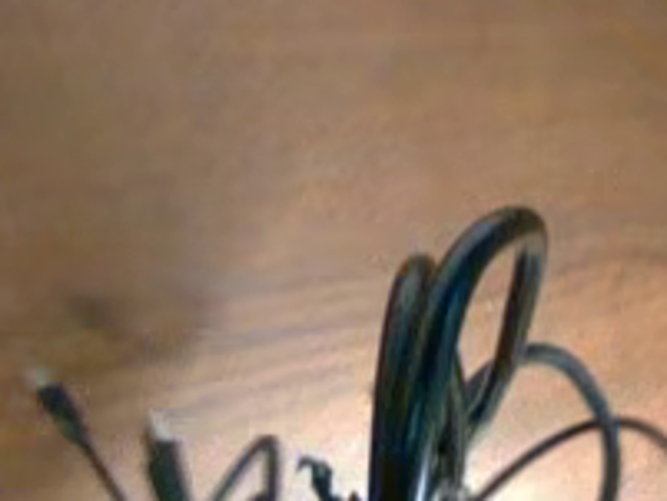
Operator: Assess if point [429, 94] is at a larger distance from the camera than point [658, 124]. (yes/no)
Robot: no
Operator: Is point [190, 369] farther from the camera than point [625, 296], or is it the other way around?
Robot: point [625, 296]
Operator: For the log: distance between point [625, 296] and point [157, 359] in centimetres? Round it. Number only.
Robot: 27
